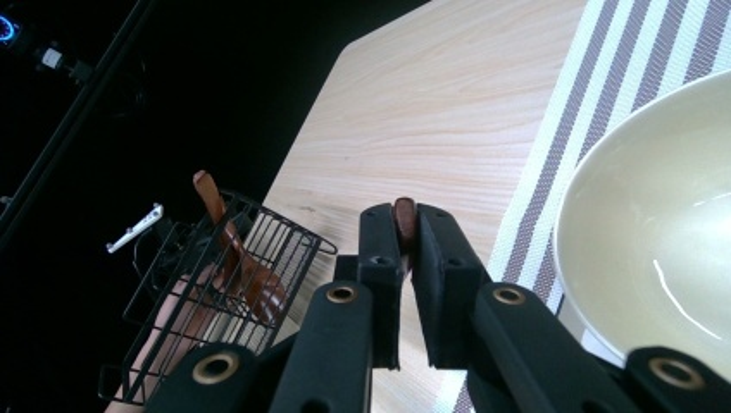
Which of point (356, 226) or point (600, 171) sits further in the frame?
point (356, 226)

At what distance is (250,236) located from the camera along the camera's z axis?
652 millimetres

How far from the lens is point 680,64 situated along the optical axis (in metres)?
0.226

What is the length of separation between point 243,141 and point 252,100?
0.133 metres

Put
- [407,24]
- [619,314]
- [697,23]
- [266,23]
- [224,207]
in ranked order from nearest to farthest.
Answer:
[619,314]
[697,23]
[224,207]
[407,24]
[266,23]

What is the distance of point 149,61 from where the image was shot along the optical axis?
102.2 centimetres

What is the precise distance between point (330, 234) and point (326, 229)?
0.050ft

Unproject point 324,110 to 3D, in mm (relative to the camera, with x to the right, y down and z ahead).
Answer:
(-70, -168, 658)

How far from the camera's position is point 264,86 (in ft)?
3.899

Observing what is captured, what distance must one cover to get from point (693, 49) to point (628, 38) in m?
0.046

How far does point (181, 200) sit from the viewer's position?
1.121 metres

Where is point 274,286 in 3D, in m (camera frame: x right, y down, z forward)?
(-0.093, 0.083, 0.387)

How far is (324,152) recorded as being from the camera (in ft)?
1.889

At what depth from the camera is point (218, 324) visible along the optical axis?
57.6 cm

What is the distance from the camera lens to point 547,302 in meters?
0.221

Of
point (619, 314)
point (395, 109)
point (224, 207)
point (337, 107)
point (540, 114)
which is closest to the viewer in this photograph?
point (619, 314)

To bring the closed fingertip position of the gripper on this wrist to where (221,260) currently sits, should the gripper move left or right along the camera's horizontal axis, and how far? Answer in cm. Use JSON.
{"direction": "left", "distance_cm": 15.0}

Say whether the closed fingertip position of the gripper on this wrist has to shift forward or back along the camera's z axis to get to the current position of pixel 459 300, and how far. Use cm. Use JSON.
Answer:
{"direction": "back", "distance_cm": 3.8}

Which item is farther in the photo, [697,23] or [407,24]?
[407,24]

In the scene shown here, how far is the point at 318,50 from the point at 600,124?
115.1cm

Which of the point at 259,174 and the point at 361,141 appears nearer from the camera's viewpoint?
the point at 361,141

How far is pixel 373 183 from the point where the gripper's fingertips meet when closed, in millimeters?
317

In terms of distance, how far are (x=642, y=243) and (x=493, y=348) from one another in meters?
0.158

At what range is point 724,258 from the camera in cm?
16.0

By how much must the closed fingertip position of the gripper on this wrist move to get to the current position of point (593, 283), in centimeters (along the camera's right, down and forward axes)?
(8.7, 2.6, 4.4)

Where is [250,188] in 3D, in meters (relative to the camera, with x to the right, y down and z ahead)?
(-0.372, -0.058, 1.221)

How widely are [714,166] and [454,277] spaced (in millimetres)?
163
